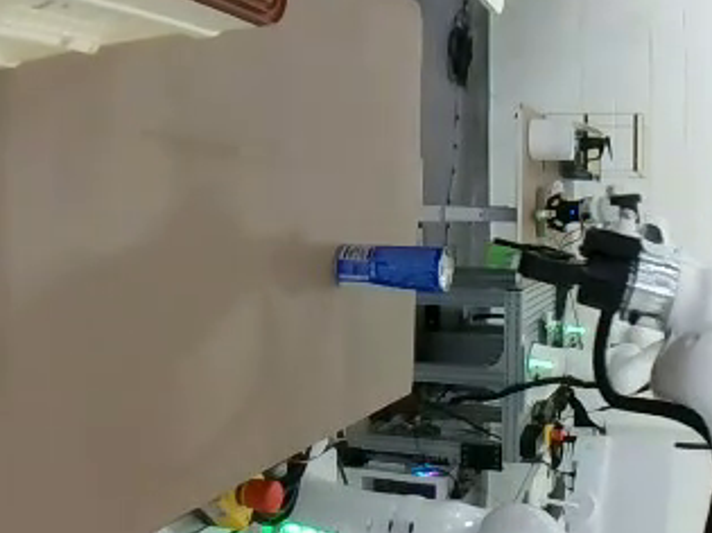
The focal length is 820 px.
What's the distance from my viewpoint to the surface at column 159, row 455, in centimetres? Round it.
Roughly 66cm.

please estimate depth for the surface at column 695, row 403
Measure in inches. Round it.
Roughly 33in.

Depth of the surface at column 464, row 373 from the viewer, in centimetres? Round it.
Roughly 269cm.

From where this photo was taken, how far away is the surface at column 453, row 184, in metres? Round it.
Roughly 4.10m.

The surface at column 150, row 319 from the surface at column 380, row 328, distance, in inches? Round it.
Roughly 20in.

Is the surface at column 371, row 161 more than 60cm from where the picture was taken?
Yes.

